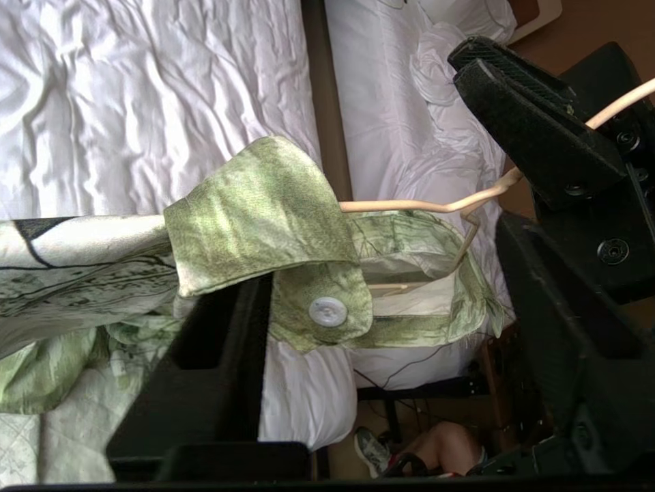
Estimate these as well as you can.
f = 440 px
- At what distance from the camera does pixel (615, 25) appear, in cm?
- 231.9 centimeters
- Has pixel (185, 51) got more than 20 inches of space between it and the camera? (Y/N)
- Y
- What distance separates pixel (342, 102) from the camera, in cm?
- 172.9 centimeters
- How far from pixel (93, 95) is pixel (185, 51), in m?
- 0.212 meters
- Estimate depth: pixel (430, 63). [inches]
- 68.7 inches
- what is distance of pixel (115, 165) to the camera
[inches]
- 25.2 inches
